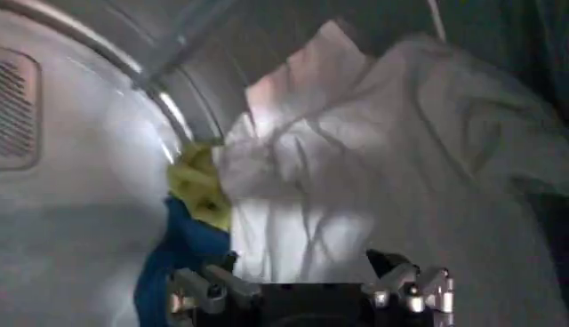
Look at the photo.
The distance between the lens and the spot at pixel (x=303, y=272) is 10 inches.
